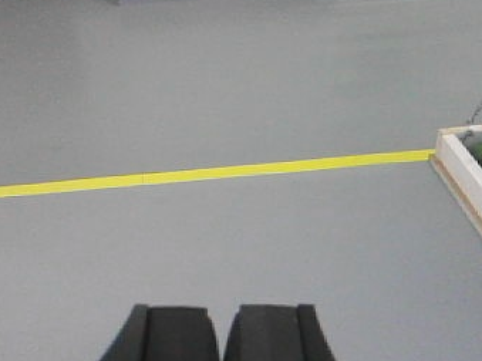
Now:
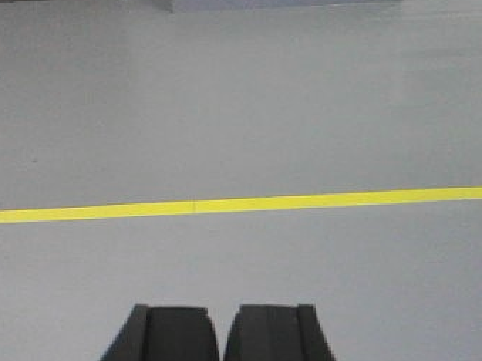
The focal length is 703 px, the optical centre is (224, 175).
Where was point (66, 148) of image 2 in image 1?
[19, 132]
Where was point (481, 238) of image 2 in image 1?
[404, 194]
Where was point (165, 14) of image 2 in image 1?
[111, 7]
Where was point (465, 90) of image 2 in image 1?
[393, 68]
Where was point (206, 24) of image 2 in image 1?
[152, 15]
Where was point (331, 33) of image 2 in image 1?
[271, 20]
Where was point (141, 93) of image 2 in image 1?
[90, 79]
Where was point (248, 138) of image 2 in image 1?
[193, 117]
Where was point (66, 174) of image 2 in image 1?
[20, 155]
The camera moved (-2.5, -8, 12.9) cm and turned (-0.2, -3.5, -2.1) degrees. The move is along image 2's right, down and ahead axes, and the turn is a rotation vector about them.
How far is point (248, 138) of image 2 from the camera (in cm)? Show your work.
Same point in image 1: (193, 117)
Lens distortion: small
Without the rotation = (193, 117) rotated by (0.2, 3.5, 2.1) degrees = (238, 114)
Shift in y = 114 - 138 = -24 px
Pixels from centre = 114 - 175 = -61 px
Depth = (focal length · move down - pixels from centre · move ahead) / shift = (703 · (-8) - (-61) · 12.9) / (-24) = (-5624 - (-786.9)) / (-24) = -4837.1 / (-24) = 201.5 cm
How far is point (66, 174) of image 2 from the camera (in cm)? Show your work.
Same point in image 1: (20, 155)
Lens distortion: small
Without the rotation = (20, 155) rotated by (0.2, 3.5, 2.1) degrees = (67, 146)
Shift in y = 146 - 174 = -28 px
Pixels from centre = 146 - 175 = -29 px
Depth = (focal length · move down - pixels from centre · move ahead) / shift = (703 · (-8) - (-29) · 12.9) / (-28) = (-5624 - (-374.1)) / (-28) = -5249.9 / (-28) = 187.5 cm
